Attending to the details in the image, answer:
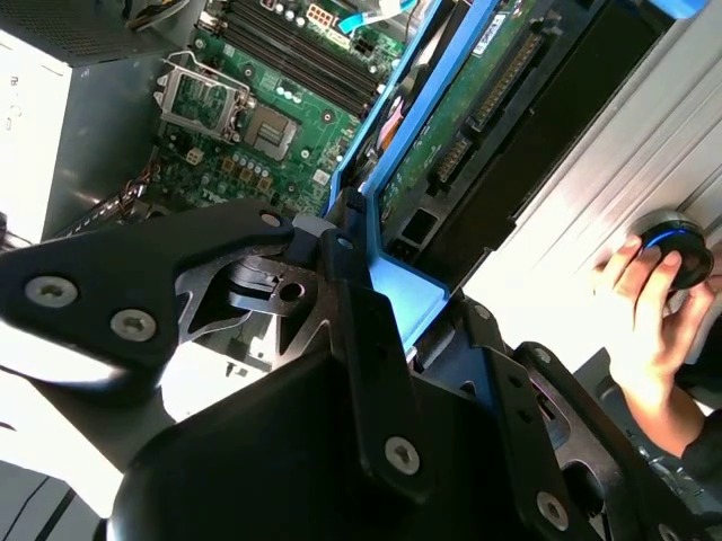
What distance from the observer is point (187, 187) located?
42.8cm

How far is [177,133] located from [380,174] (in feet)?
1.019

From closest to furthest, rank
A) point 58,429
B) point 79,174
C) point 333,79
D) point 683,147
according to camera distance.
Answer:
point 58,429 → point 79,174 → point 333,79 → point 683,147

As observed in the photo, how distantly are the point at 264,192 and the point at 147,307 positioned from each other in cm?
36.8

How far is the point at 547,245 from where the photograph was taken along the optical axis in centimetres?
45.6

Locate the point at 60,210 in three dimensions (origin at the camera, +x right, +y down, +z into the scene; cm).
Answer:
(-21.1, -4.1, 31.1)

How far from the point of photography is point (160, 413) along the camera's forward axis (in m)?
0.069

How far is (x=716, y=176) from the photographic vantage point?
0.411m

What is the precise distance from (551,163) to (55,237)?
0.343 m

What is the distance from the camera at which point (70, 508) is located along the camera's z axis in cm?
121.8

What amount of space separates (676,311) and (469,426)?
0.454 m

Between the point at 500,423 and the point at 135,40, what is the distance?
1.235 ft

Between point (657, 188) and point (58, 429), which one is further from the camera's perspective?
point (657, 188)

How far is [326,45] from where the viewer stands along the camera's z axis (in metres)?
0.359

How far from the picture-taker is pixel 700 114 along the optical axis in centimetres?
38.6

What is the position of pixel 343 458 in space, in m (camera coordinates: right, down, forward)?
(-0.002, 0.028, 0.066)

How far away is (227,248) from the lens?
0.094 metres

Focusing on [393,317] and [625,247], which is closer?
[393,317]

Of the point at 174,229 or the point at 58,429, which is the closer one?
the point at 58,429

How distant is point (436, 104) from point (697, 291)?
40.7cm

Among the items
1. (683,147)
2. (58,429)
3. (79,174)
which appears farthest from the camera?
(683,147)

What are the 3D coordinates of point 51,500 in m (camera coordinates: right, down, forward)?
(-0.859, 0.649, 1.230)

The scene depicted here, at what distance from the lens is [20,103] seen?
257 mm
